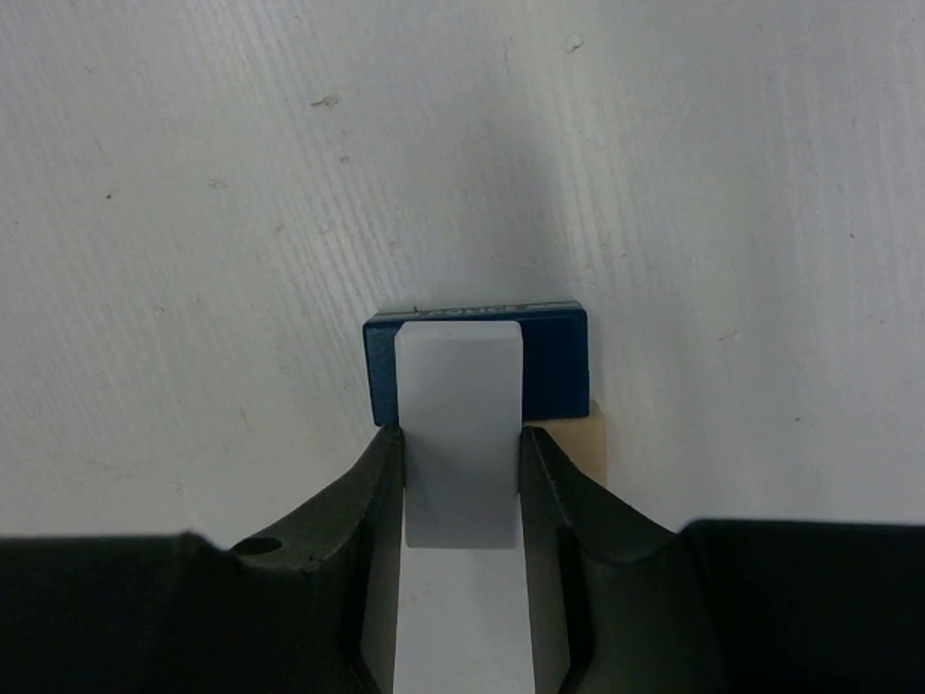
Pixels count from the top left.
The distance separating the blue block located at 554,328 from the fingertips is 3.3 centimetres.
